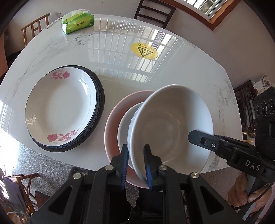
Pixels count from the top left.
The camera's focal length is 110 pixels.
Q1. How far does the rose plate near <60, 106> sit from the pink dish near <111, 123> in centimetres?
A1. 13.7 centimetres

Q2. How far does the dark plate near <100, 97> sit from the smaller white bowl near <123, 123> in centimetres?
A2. 8.1 centimetres

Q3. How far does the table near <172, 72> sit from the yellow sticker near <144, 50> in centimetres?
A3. 12.0 centimetres

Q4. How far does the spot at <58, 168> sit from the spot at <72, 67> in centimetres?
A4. 90.5 centimetres

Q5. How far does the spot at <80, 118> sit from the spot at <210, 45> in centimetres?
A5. 152.5 centimetres

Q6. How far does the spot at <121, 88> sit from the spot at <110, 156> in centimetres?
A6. 16.8 centimetres

